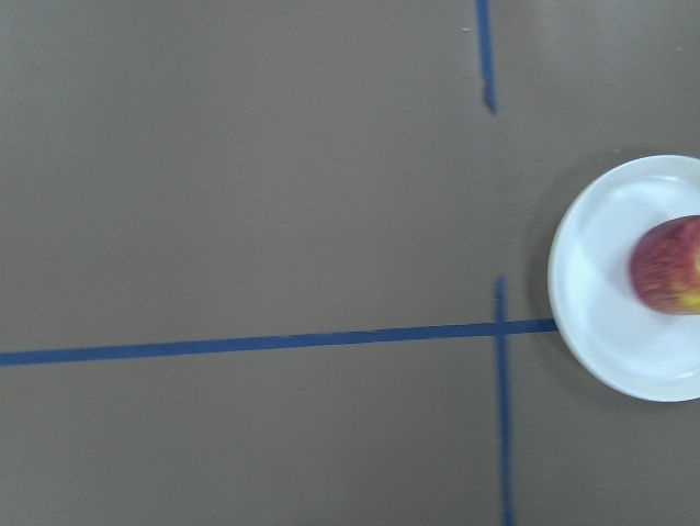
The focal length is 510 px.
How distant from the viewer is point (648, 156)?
0.397 m

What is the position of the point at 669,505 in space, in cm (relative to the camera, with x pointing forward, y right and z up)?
(39.0, 24.7, -18.7)

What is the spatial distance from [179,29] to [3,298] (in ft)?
0.768

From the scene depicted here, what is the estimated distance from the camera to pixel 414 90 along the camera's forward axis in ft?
1.271

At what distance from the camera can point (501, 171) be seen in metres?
0.389

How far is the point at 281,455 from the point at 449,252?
0.641 feet

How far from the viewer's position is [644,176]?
1.261 ft

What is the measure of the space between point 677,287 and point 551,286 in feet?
0.276

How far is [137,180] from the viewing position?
0.373 m

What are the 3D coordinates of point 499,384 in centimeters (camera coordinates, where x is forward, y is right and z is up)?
(38.4, 11.3, -9.2)

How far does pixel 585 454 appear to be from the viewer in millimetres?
387

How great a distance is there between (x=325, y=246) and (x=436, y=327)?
10.3 centimetres

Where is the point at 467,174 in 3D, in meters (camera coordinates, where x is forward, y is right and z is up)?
(0.387, 0.090, 0.068)

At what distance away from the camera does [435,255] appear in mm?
384

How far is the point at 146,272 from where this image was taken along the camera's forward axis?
1.220 ft

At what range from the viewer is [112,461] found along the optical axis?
0.366 meters

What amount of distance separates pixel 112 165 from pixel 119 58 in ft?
0.259

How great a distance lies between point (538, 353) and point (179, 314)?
27.0 cm
